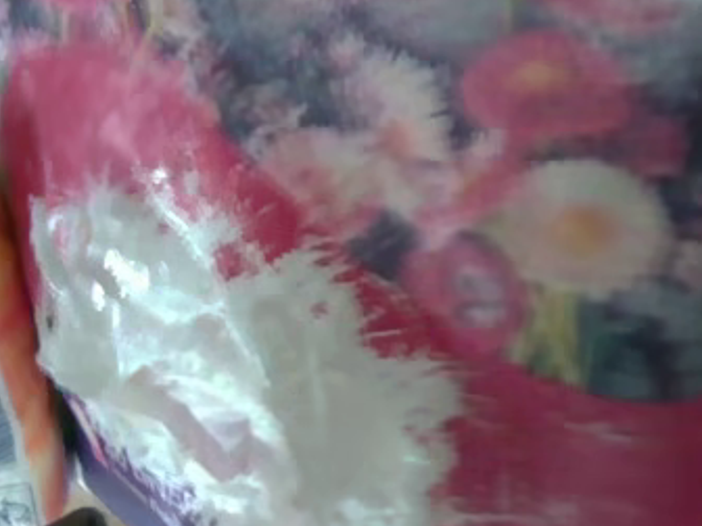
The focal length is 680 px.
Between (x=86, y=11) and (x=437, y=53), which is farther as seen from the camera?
(x=86, y=11)

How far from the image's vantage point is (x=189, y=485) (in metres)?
0.11

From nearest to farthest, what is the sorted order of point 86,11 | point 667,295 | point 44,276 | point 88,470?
point 667,295 → point 86,11 → point 44,276 → point 88,470

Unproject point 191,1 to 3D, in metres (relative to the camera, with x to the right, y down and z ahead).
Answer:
(-0.019, -0.031, 0.085)

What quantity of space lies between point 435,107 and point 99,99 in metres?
0.06

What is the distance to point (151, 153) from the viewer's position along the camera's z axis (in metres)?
0.10

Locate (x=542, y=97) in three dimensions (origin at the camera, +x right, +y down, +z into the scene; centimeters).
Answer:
(1.7, -1.5, 6.1)

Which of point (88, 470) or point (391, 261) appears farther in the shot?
point (88, 470)

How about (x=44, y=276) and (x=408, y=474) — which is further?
(x=44, y=276)

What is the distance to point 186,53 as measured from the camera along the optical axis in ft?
0.28

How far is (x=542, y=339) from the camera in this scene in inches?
2.65

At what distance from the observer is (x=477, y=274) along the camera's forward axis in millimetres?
69

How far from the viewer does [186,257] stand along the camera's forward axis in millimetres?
95

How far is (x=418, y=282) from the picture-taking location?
0.07m

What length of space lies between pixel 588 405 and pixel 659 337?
0.034 feet

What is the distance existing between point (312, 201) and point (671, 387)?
43 millimetres

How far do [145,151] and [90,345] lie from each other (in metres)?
0.04

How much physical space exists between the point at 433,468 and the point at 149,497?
0.232 ft

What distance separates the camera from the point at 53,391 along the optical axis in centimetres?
13.3

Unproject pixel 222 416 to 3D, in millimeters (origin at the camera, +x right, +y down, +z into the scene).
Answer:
(-18, 22, 98)

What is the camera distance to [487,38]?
0.06m

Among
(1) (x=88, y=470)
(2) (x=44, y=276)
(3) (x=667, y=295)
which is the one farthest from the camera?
(1) (x=88, y=470)

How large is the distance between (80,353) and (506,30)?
0.09 meters
